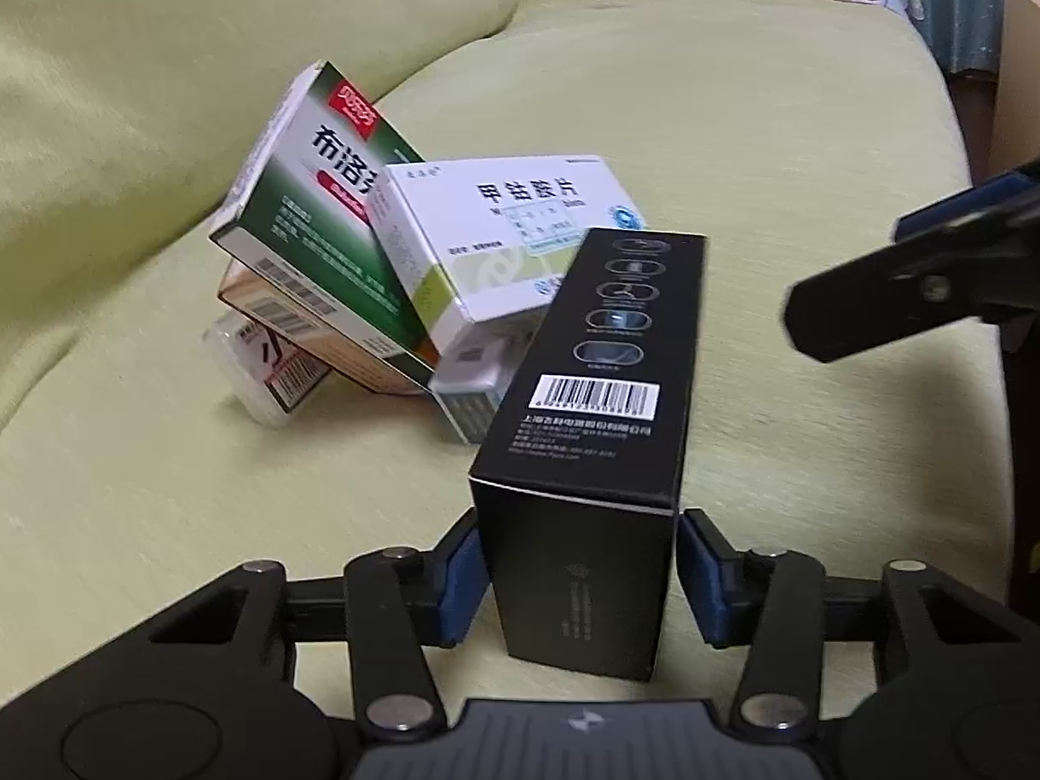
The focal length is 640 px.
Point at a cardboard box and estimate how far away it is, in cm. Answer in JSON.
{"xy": [481, 241], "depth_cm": 22.2}
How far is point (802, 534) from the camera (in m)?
0.201
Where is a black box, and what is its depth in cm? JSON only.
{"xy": [575, 480], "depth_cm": 12.0}
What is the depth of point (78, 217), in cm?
35.6
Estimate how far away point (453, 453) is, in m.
0.248
